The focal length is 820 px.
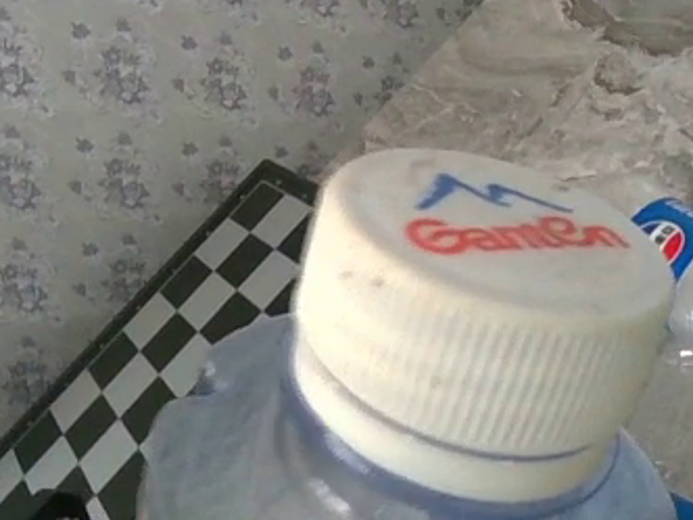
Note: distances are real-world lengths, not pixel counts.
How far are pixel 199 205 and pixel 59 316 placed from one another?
0.477 ft

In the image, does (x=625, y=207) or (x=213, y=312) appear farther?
(x=213, y=312)

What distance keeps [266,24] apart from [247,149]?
0.11 m

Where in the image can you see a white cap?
(489, 291)

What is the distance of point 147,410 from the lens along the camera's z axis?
21.64 inches

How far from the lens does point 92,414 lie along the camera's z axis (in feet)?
1.91

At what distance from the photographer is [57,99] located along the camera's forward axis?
60.5 cm

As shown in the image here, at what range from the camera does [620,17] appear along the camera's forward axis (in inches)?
23.58

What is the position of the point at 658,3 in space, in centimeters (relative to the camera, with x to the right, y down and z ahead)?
(22.6, -18.6, 58.5)

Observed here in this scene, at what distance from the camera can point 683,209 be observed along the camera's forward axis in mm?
393

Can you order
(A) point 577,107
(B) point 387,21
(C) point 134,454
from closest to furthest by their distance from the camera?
(C) point 134,454, (A) point 577,107, (B) point 387,21

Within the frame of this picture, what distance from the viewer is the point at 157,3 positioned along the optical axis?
0.62 metres

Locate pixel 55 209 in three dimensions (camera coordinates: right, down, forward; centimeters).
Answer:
(-22.6, -3.9, 63.1)

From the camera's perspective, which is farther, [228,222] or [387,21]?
[387,21]

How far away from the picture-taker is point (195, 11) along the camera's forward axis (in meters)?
0.64

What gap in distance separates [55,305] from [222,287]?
159mm

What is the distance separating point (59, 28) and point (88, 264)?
186mm

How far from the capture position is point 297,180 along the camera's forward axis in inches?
24.52
